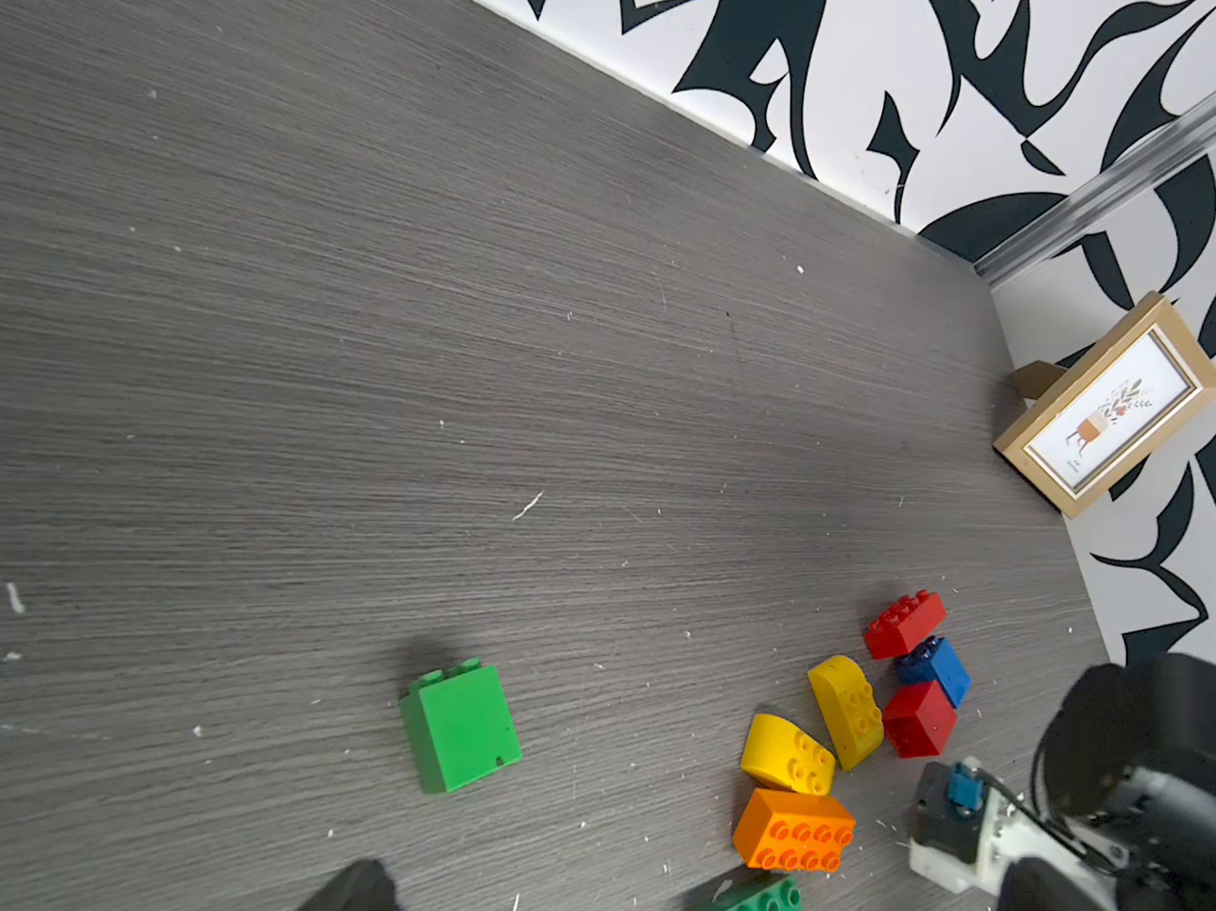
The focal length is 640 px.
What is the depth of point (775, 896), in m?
0.328
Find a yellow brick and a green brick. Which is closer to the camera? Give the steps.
Yellow brick: at (785, 761), depth ≈ 35.6 cm
Green brick: at (457, 710), depth ≈ 25.1 cm
Comparison: 25.1 < 35.6
Closer to the camera: green brick
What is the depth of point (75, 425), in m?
0.231
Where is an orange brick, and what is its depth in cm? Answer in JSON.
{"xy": [791, 828], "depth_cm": 33.8}
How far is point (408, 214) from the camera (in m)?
0.344
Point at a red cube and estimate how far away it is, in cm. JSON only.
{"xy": [917, 717], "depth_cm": 42.1}
